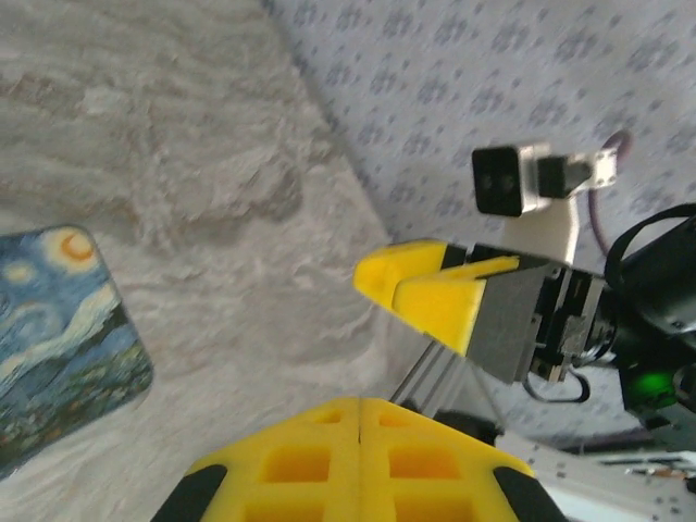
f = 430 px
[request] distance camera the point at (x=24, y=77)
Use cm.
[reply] 37.9 centimeters.
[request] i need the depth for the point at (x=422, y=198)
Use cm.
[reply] 73.9 centimeters.
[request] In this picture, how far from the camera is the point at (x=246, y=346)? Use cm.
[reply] 45.3 centimeters.
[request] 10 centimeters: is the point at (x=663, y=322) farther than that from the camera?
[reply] Yes.
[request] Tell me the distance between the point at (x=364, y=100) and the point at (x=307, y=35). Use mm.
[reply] 157 millimeters.
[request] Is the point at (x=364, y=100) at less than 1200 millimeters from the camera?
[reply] Yes.
